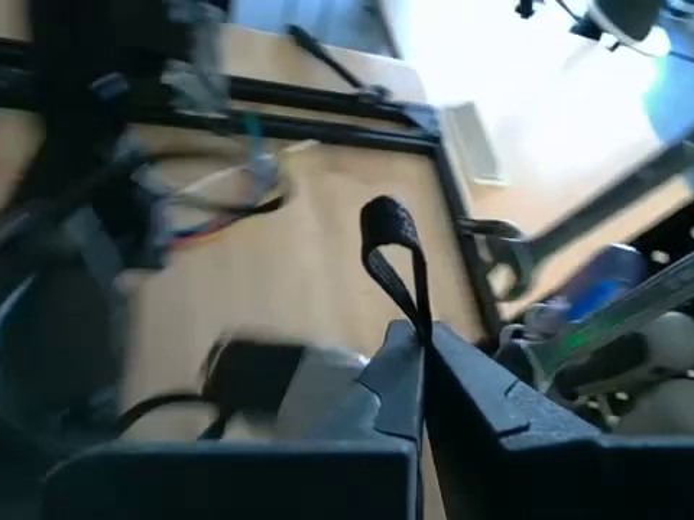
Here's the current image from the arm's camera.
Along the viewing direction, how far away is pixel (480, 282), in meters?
About 0.562 m.

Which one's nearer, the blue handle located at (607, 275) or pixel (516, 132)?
The blue handle located at (607, 275).

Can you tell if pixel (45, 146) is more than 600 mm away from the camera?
No.

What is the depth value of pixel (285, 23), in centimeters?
About 69.6 cm.

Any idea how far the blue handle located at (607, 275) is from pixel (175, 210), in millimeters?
About 404 mm.

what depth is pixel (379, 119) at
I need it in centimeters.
About 64.4 cm.

